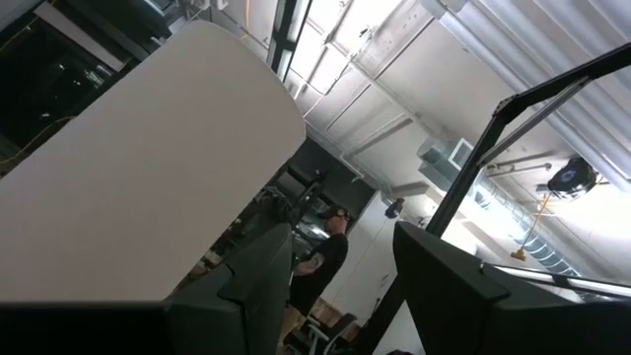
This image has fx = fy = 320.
1. How much distance separates the camera from the spot at (x=541, y=170)? In m, please. Number only.
2.88
2. I'm trying to figure out if the spot at (x=301, y=129) or the spot at (x=30, y=105) is closer to the camera. Which?
spot at (x=301, y=129)
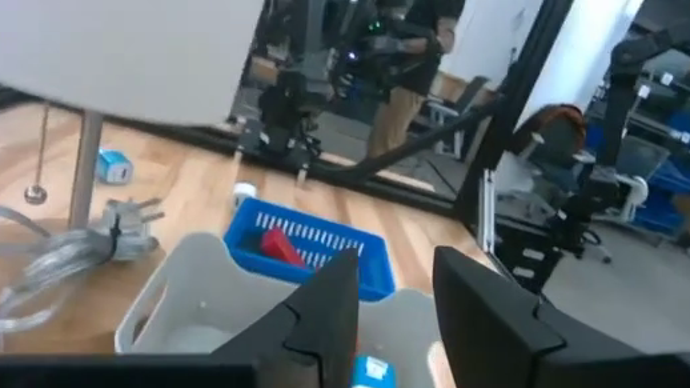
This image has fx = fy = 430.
3. How much distance separates the camera from the spot at (x=386, y=231)? In m, please. Number only.
0.66
4. I'm trying to figure out if the spot at (x=370, y=186) or the spot at (x=47, y=254) is closer to the camera. Which?
spot at (x=47, y=254)
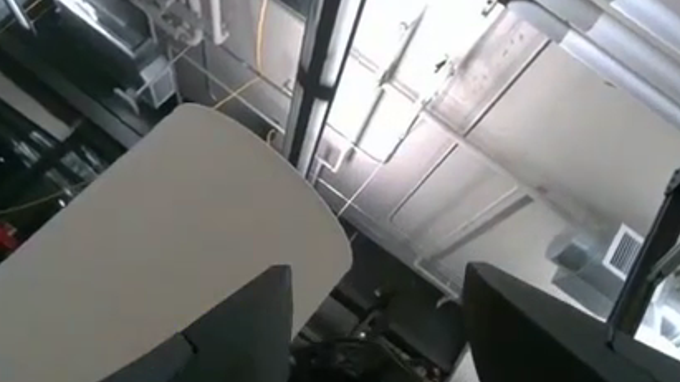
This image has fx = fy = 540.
5. How much distance separates the camera from the spot at (x=588, y=14)? In m, please. Number only.
1.81
6. I'm trying to figure out if the spot at (x=574, y=96) or the spot at (x=265, y=247) is closer to the camera. Which?
spot at (x=265, y=247)
